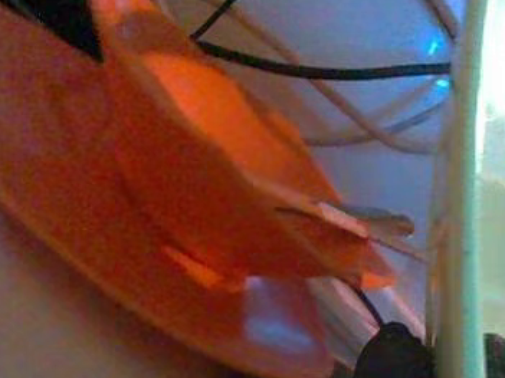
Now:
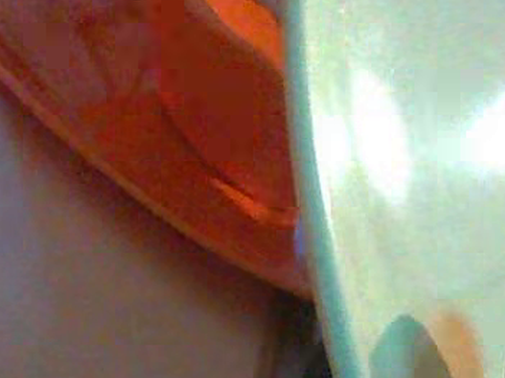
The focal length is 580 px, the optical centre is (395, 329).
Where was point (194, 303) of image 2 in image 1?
out of view
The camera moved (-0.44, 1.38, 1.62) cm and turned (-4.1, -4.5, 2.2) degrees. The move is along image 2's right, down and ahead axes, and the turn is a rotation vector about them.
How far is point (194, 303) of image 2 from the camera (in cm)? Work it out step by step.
In image 1: out of view, so can't triangulate
Estimated depth ≈ 19.3 cm
